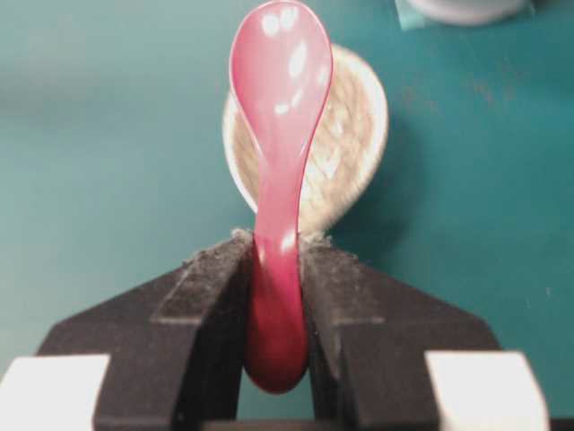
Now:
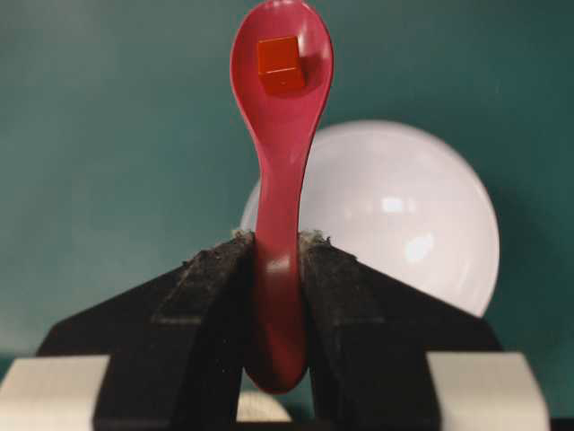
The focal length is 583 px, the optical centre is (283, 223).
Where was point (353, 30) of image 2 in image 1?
out of view
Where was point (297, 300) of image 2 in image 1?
moved
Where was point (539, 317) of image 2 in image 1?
out of view
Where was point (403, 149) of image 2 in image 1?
out of view
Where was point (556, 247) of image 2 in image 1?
out of view
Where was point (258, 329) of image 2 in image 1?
moved
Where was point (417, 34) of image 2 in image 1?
out of view
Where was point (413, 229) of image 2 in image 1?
out of view
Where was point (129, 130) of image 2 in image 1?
out of view
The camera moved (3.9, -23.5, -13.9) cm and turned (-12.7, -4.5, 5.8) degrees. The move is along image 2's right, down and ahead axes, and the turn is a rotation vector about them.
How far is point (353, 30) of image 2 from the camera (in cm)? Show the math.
In image 1: out of view, so can't triangulate
Estimated depth ≈ 47.5 cm
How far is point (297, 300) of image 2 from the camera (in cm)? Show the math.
In image 1: it moved, so can't triangulate
Estimated depth ≈ 14.9 cm
